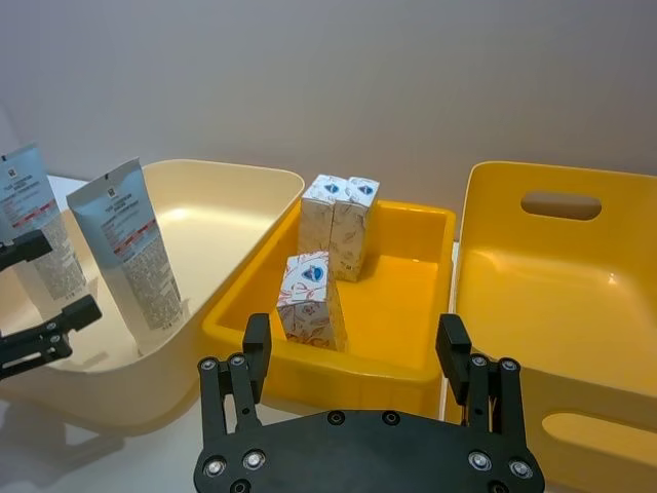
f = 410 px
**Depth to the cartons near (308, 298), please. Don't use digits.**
Twenty-eight centimetres

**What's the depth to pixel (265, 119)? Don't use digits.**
Fifty-three centimetres

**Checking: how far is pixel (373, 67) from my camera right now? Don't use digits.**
Forty-five centimetres

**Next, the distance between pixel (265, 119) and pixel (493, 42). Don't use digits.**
Twenty-eight centimetres

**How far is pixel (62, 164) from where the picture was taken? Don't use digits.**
Seventy-two centimetres

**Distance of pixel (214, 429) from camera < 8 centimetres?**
No

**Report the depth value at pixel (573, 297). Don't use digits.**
Forty-three centimetres

